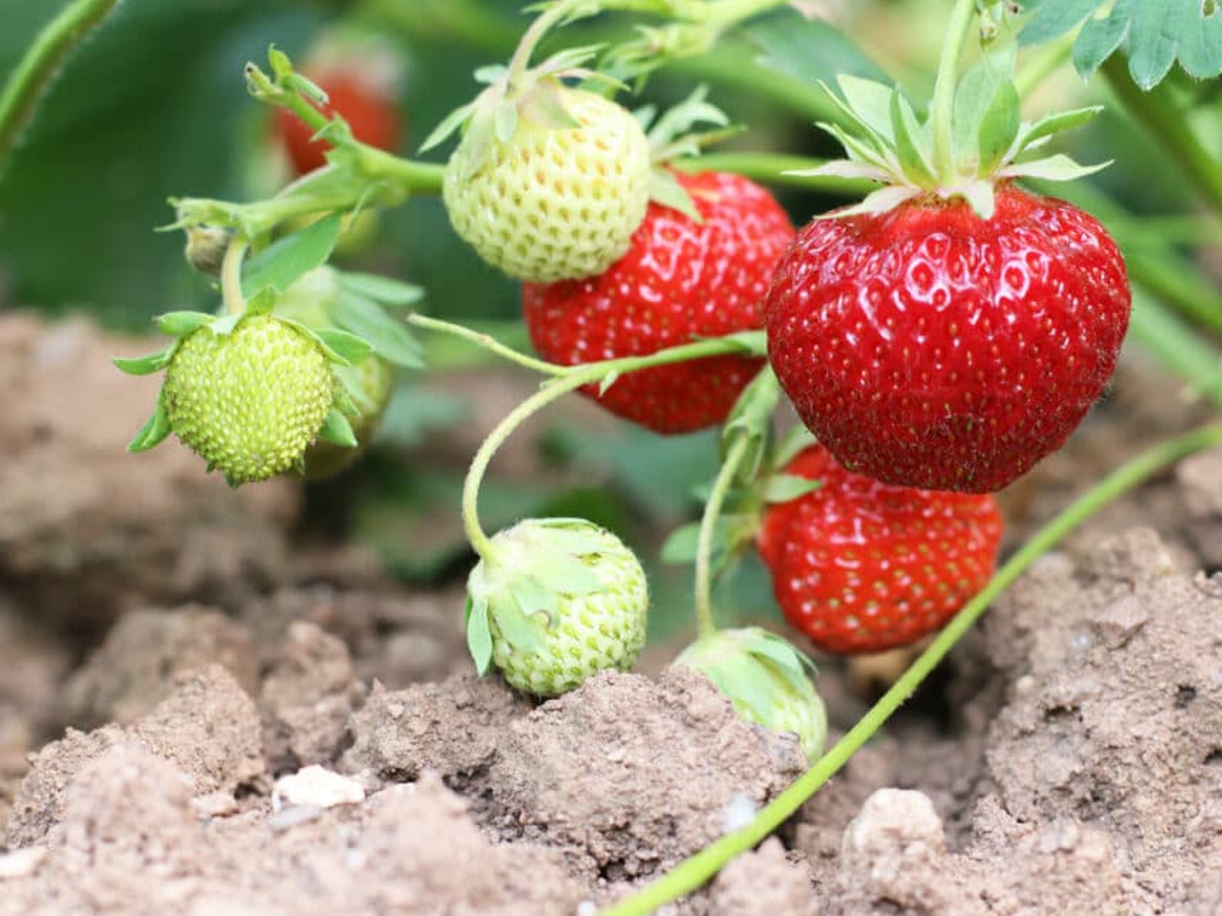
depth of the ripe red strawberry at (949, 290)
Reply in plain English. Answer: Roughly 225mm.
How far is it from the ripe red strawberry at (949, 290) over to the unripe green strawberry at (551, 187)? Reply in plain English. Answer: Estimated: 44mm.
Grasp planning: width of the ripe red strawberry at (949, 290)? Reply in plain English. Answer: 34mm wide.
Find the depth of the unripe green strawberry at (551, 187). Reply in plain English. Answer: The unripe green strawberry at (551, 187) sits about 242mm away.
